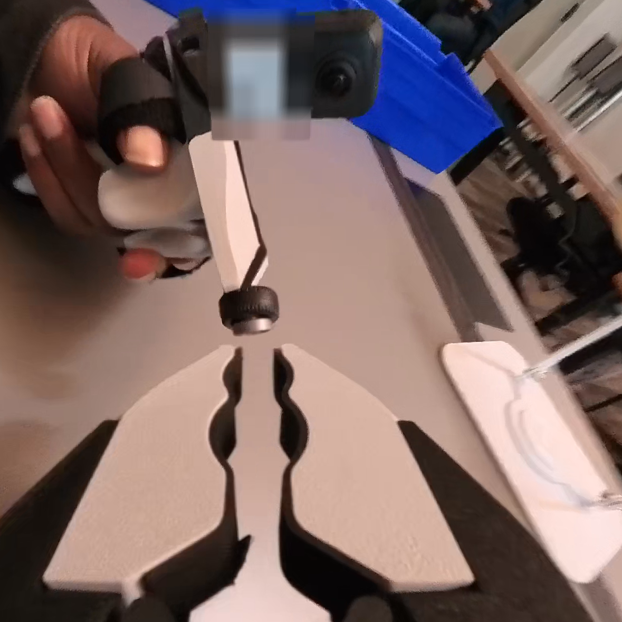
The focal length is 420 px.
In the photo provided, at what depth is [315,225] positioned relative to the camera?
1.412 feet

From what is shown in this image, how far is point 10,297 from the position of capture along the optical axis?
198 mm

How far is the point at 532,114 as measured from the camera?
197.3 cm

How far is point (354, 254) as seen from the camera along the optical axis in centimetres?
44.3

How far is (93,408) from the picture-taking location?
0.621 ft

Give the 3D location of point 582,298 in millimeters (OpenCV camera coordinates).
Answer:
(1072, -13, 1909)

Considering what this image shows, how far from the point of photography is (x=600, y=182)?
1800 millimetres

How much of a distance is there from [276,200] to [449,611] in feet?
1.267

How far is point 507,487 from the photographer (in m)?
0.363

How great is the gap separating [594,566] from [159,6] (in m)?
0.686

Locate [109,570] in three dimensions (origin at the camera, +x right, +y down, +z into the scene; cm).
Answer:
(-3.1, 4.0, 5.6)

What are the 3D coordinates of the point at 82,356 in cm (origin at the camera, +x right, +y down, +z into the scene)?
(-11.8, 2.4, 20.2)

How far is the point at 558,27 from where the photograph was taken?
4.937 metres

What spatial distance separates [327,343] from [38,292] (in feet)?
0.656

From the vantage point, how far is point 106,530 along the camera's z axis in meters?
0.062
